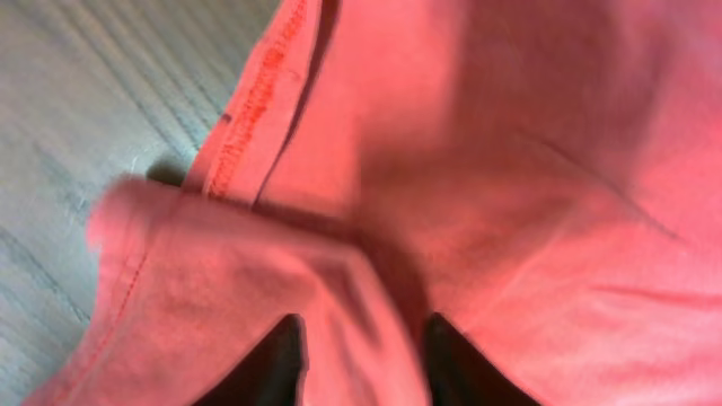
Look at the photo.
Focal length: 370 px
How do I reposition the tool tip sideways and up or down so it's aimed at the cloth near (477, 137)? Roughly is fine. 5 cm to the right and 3 cm up to line up with the cloth.
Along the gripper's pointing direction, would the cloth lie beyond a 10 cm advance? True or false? false
